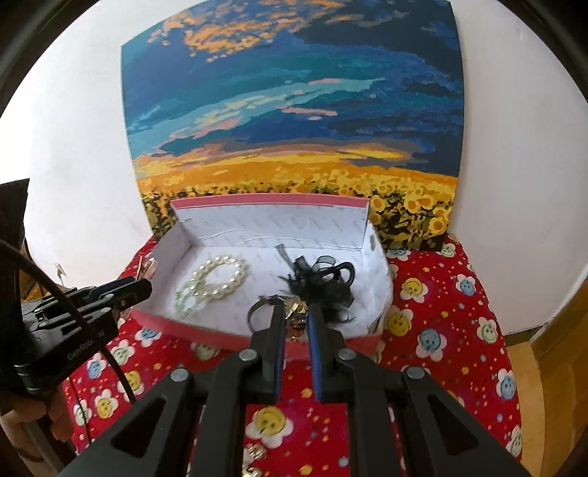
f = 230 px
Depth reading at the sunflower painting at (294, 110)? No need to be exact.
22 centimeters.
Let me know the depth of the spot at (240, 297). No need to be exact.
26 centimeters.
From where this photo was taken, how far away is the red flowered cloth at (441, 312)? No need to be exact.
21 centimeters.
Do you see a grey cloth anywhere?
No.
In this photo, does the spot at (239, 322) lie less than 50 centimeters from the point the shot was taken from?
Yes.
